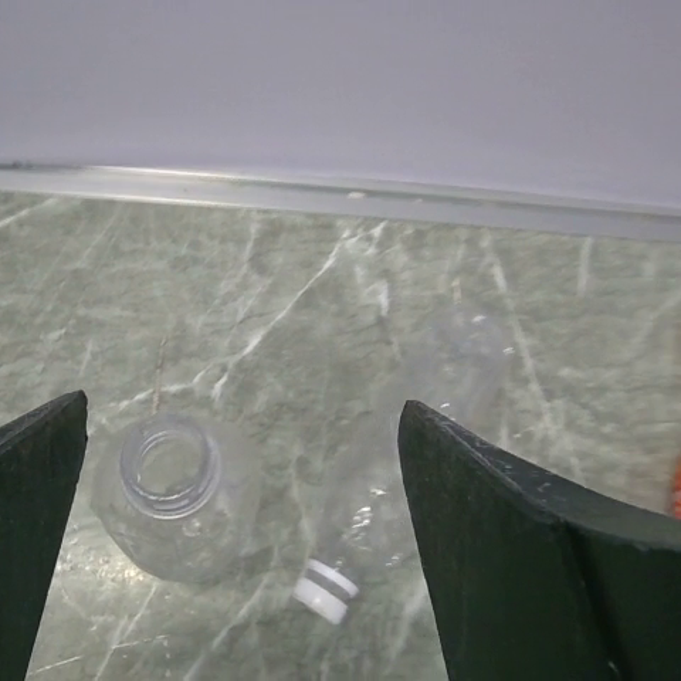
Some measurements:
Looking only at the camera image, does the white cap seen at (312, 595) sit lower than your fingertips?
yes
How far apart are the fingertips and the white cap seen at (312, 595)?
19 cm
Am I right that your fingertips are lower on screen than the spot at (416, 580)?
no
